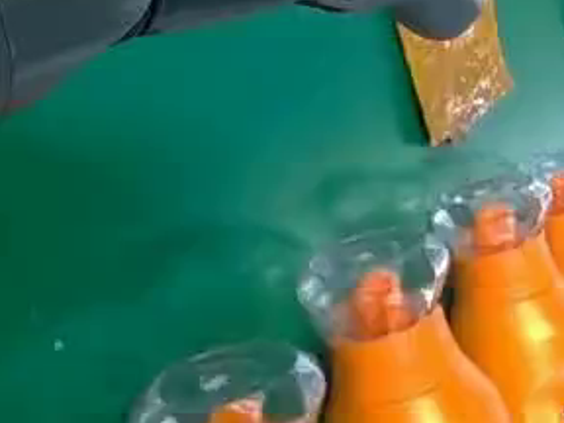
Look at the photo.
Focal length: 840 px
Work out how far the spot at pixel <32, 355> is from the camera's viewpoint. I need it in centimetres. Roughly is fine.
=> 25 centimetres or so.
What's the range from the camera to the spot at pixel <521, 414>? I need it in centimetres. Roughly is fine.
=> Somewhere near 41 centimetres.
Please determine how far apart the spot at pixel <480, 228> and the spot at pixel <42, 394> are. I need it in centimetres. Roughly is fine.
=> Close to 24 centimetres.
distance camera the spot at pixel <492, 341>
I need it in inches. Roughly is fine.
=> That's 16 inches.
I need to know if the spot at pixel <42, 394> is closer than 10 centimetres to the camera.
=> no
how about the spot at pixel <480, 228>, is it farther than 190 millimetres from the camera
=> yes
